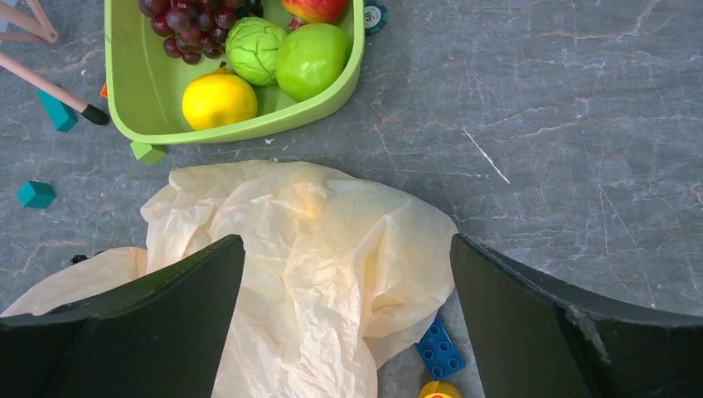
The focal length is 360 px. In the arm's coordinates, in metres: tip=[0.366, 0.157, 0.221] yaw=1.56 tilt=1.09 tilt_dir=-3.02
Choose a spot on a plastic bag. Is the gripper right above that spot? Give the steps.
Plastic bag: pixel (347, 282)
Spot straight below the gripper: (387, 252)
Error right in the picture ≈ -0.023 m
Error up in the picture ≈ -0.020 m
Picture right, in the arm's axes = (cos(yaw), sin(yaw)) = (cos(1.56), sin(1.56)) = (0.011, 1.000)
Picture up, in the arm's axes = (-sin(yaw), cos(yaw)) = (-1.000, 0.011)
Move = error right * picture right + error up * picture up = -0.023 * (0.011, 1.000) + (-0.020) * (-1.000, 0.011) = (0.020, -0.023) m
Goal = tip + move = (0.366, 0.157) + (0.020, -0.023) = (0.386, 0.134) m
Distance to move = sqrt(0.020^2 + (-0.023)^2) = 0.030 m
Lined up (within 0.02 m)? 0.030 >= 0.02, so no
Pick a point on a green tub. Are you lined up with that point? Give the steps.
Green tub: pixel (150, 78)
Spot straight below the gripper: (387, 252)
Error right in the picture ≈ -0.282 m
Error up in the picture ≈ 0.208 m
Picture right, in the arm's axes = (cos(yaw), sin(yaw)) = (cos(1.56), sin(1.56)) = (0.011, 1.000)
Picture up, in the arm's axes = (-sin(yaw), cos(yaw)) = (-1.000, 0.011)
Move = error right * picture right + error up * picture up = -0.282 * (0.011, 1.000) + 0.208 * (-1.000, 0.011) = (-0.211, -0.280) m
Goal = tip + move = (0.366, 0.157) + (-0.211, -0.280) = (0.155, -0.123) m
Distance to move = sqrt((-0.211)^2 + (-0.280)^2) = 0.351 m
Lined up (within 0.02 m)? 0.351 >= 0.02, so no
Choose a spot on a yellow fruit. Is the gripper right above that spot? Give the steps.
Yellow fruit: pixel (218, 104)
Spot straight below the gripper: (387, 252)
Error right in the picture ≈ -0.170 m
Error up in the picture ≈ 0.150 m
Picture right, in the arm's axes = (cos(yaw), sin(yaw)) = (cos(1.56), sin(1.56)) = (0.011, 1.000)
Picture up, in the arm's axes = (-sin(yaw), cos(yaw)) = (-1.000, 0.011)
Move = error right * picture right + error up * picture up = -0.170 * (0.011, 1.000) + 0.150 * (-1.000, 0.011) = (-0.152, -0.168) m
Goal = tip + move = (0.366, 0.157) + (-0.152, -0.168) = (0.214, -0.011) m
Distance to move = sqrt((-0.152)^2 + (-0.168)^2) = 0.227 m
Lined up (within 0.02 m)? 0.227 >= 0.02, so no
